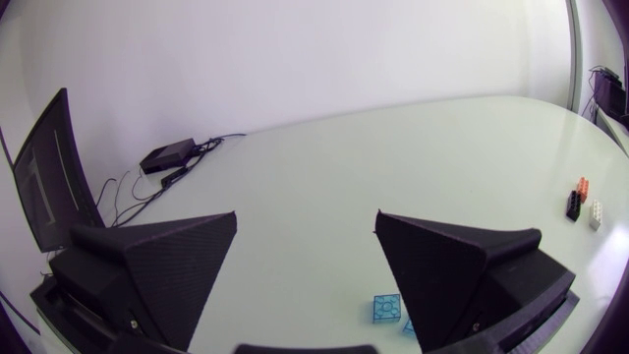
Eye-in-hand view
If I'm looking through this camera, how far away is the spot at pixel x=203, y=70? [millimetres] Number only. 684
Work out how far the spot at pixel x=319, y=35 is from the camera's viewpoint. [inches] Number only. 24.2
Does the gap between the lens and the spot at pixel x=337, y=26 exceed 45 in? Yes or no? no
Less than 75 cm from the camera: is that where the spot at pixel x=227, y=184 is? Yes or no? yes
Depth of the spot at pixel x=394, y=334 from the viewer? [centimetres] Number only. 17.8
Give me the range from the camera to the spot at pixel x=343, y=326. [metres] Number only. 0.205
